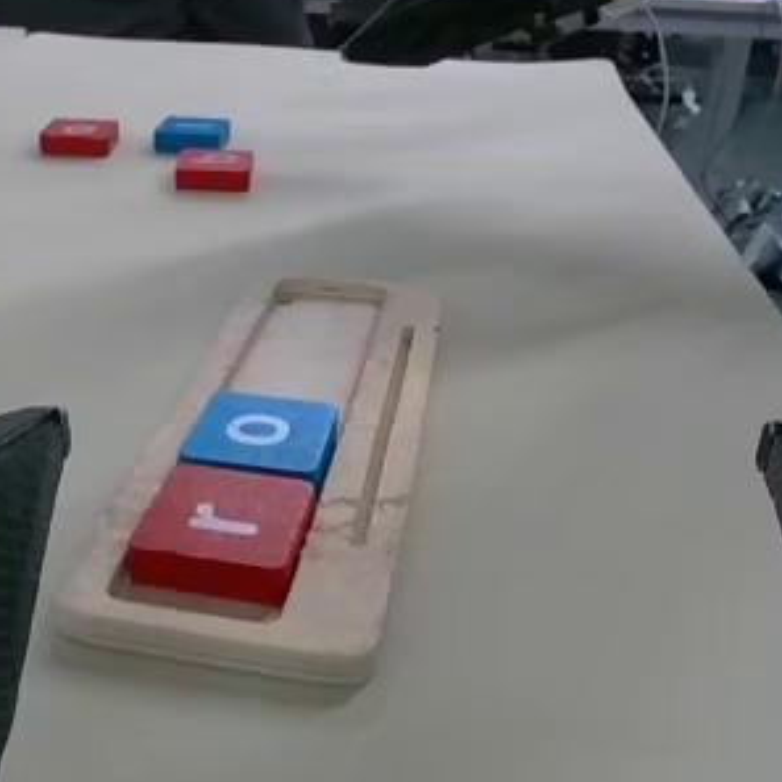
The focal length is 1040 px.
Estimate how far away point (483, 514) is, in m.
0.237
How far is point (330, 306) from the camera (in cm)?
32.0
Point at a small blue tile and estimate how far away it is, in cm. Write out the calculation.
Pixel: (248, 433)
Opposite edges: (198, 421), (332, 448)
Apparent span = sqrt((332 - 198)**2 + (448 - 421)**2) = 137 px
Actual span ~ 3.2 cm
Distance from the camera = focal length * actual span / apparent span = 1040 * 3.2 / 137 = 24.3 cm
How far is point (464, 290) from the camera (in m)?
0.344
